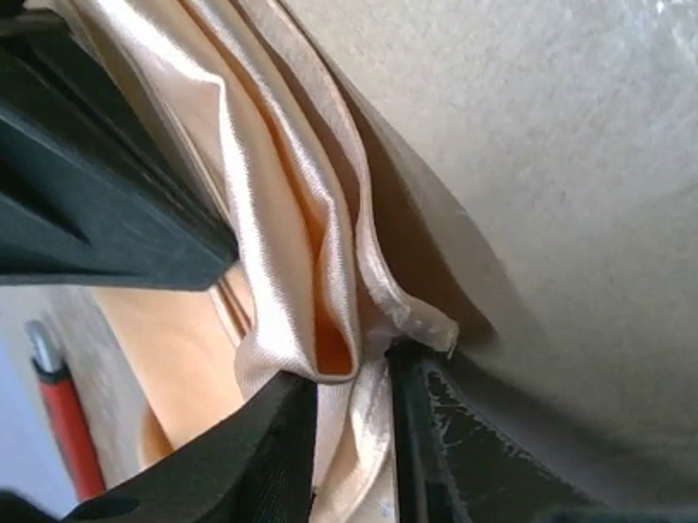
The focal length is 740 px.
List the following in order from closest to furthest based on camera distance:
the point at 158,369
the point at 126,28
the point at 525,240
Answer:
the point at 525,240, the point at 126,28, the point at 158,369

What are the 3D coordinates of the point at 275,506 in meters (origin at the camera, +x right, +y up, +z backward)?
(-0.009, -0.032, -0.097)

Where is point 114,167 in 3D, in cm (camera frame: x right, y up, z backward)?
(-5.4, 2.2, -17.6)

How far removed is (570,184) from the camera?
106 millimetres

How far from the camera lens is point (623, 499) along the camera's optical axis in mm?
116

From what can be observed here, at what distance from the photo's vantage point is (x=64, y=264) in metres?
0.19

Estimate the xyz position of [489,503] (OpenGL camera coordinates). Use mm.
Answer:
(15, -26, -77)

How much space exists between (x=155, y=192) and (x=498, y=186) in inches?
3.63

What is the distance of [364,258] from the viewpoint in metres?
0.14

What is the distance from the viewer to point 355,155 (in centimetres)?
13.9

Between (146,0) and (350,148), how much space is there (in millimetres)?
61

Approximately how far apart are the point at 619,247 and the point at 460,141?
0.03 metres

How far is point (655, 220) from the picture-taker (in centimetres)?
9.6

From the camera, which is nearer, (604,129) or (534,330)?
(604,129)

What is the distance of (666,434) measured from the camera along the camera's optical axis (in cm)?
10.5

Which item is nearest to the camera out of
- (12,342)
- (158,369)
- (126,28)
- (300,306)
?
(300,306)

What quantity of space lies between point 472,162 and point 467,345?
3.5 centimetres

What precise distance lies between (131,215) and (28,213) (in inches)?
0.98

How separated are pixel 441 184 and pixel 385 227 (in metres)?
0.02

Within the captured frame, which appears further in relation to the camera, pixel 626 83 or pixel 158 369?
pixel 158 369

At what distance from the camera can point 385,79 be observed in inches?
5.15

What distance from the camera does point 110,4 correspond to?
0.17 meters

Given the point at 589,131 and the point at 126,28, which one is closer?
the point at 589,131
